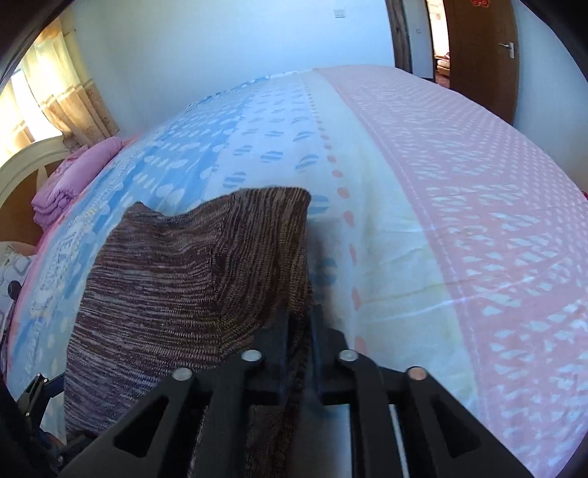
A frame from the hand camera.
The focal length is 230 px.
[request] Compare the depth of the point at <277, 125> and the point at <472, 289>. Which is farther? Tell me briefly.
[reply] The point at <277, 125>, by depth.
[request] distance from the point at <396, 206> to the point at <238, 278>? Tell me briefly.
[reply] Close to 0.138 m.
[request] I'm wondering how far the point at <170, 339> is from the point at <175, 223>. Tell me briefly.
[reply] About 0.098 m apart.
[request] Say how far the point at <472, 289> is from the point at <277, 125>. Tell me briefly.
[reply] My estimate is 0.350 m.
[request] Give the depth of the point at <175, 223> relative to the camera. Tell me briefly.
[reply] Maybe 0.168 m.
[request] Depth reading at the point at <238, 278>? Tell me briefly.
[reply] Its depth is about 0.122 m.
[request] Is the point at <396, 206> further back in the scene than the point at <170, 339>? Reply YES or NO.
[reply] YES
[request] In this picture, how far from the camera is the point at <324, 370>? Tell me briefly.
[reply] It's 0.070 m away.
